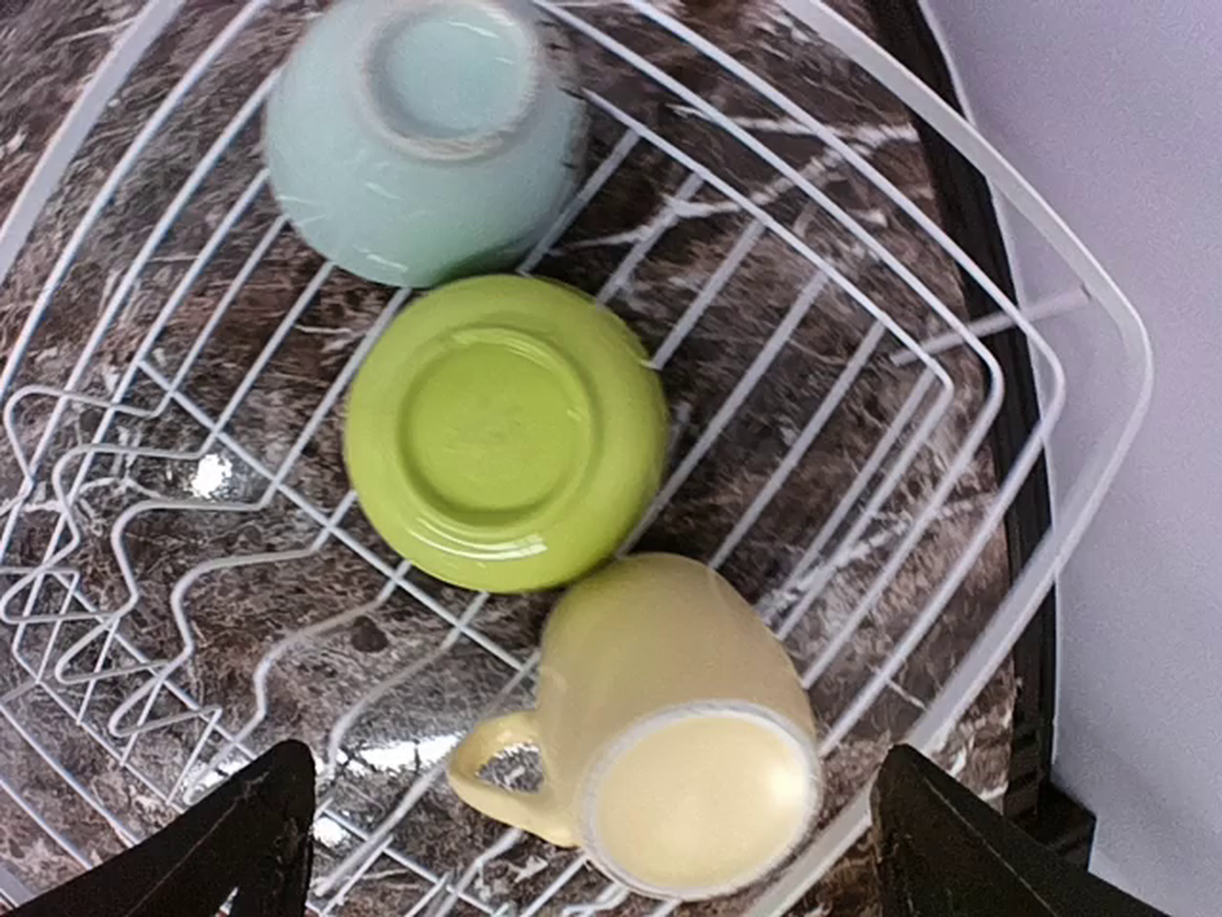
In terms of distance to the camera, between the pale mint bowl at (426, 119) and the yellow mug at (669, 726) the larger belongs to the pale mint bowl.
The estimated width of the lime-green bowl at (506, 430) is 9.3 cm.
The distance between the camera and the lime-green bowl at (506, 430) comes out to 18.1 cm.
